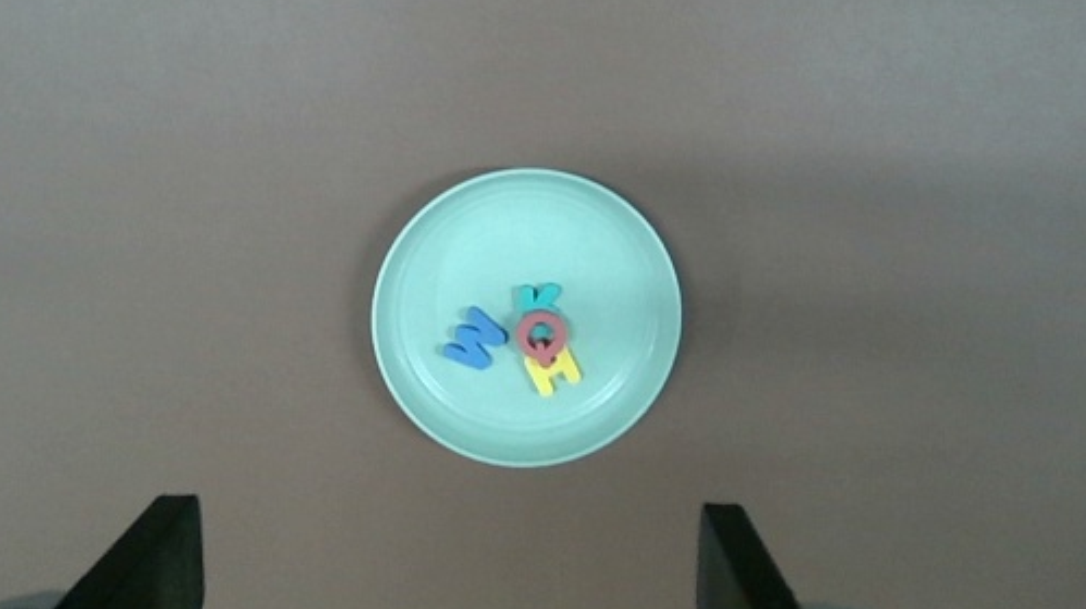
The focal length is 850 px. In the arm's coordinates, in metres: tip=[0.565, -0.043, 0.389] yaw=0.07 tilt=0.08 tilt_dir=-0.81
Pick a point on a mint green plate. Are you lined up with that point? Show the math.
Mint green plate: at (510, 229)
Spot straight below the gripper: (458, 232)
Gap right in the image ≈ 0.034 m
Gap up in the image ≈ 0.001 m
Image right, in the arm's axes = (cos(yaw), sin(yaw)) = (cos(0.07), sin(0.07)) = (0.998, 0.070)
Image up, in the arm's axes = (-sin(yaw), cos(yaw)) = (-0.070, 0.998)
Move = gap right × image right + gap up × image up = 0.034 × (0.998, 0.070) + 0.001 × (-0.070, 0.998) = (0.034, 0.003) m
Target = tip + move = (0.565, -0.043) + (0.034, 0.003) = (0.599, -0.040) m
Distance to move = √(0.034² + 0.003²) = 0.034 m
Lined up (within 0.02 m)? 0.034 ≥ 0.02, so no
